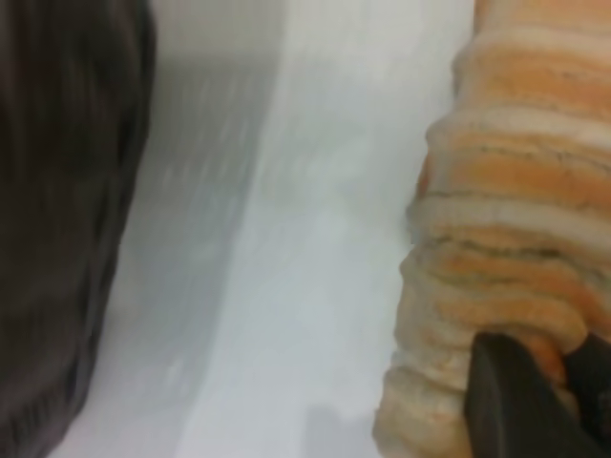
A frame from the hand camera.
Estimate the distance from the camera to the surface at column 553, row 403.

0.097 m.

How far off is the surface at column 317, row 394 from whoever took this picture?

0.177 m.

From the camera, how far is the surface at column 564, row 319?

0.110 m.

